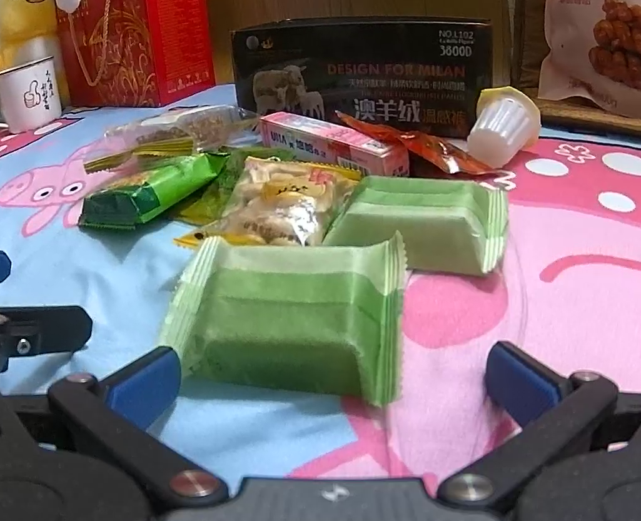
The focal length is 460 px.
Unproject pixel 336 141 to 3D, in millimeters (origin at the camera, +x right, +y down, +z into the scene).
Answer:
(9, -70, 271)

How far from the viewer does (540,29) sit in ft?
1.351

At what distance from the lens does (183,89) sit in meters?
0.524

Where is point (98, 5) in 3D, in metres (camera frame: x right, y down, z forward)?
(-0.275, -0.308, 0.466)

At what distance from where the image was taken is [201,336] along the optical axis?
0.152 m

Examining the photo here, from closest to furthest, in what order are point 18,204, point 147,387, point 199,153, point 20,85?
point 147,387 < point 199,153 < point 18,204 < point 20,85

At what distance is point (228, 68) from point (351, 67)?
0.312 m

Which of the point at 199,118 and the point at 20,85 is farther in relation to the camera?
the point at 20,85

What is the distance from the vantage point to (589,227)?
20.9 cm

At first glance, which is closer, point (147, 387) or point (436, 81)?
point (147, 387)

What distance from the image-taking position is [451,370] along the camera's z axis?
15.3 cm

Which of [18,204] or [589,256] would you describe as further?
[18,204]

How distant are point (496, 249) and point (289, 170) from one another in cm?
11.7

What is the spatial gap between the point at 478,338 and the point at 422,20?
239mm

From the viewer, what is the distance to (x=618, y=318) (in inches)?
6.19

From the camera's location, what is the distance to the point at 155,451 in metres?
0.066

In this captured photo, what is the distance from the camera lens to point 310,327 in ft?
0.485

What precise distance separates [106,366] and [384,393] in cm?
10.7

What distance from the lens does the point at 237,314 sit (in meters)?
0.155

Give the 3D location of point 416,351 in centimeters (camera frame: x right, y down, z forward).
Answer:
(3.4, 3.2, 16.1)

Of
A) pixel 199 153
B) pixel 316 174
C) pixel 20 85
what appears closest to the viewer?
pixel 316 174

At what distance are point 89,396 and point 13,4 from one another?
678mm

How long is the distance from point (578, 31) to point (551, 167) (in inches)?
7.53
